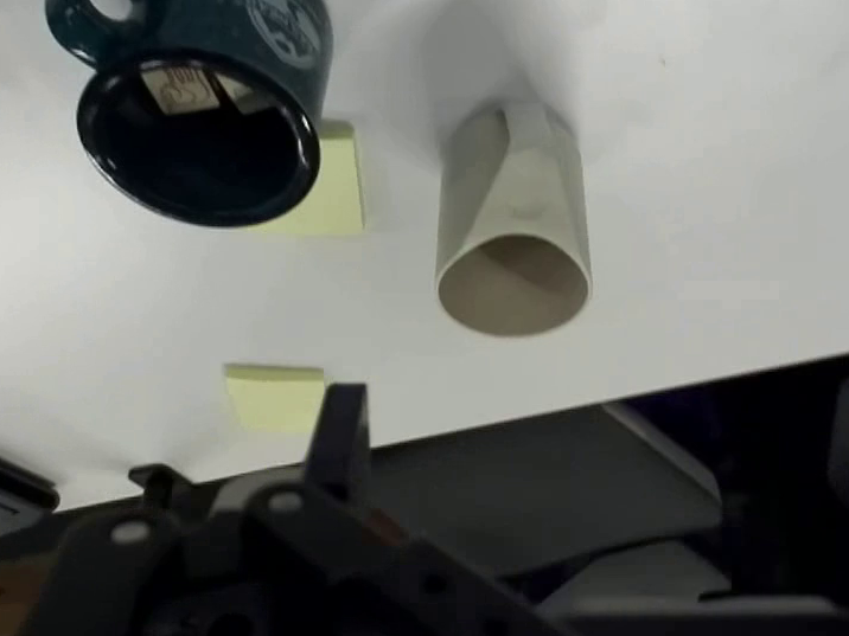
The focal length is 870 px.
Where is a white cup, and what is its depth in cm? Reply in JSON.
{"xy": [514, 209], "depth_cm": 40.6}
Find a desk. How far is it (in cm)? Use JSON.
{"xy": [806, 159], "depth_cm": 49.5}
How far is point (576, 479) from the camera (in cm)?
127.3
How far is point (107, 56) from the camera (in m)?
0.351
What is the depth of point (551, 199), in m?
0.406
